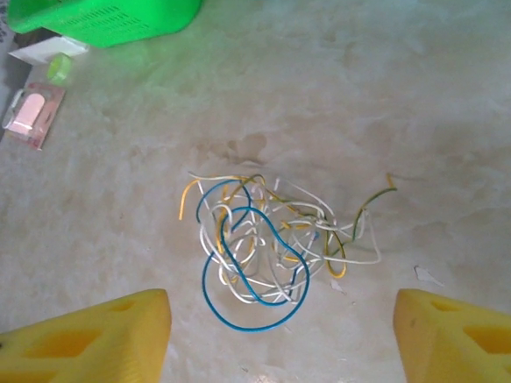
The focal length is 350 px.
Q: In which horizontal direction in the image must the green basket at column 100, row 3 be moved to line up with the gripper?
A: right
Q: Is it true that advancing the gripper 60 centimeters would make its fingertips undershoot the green basket at column 100, row 3?
A: no
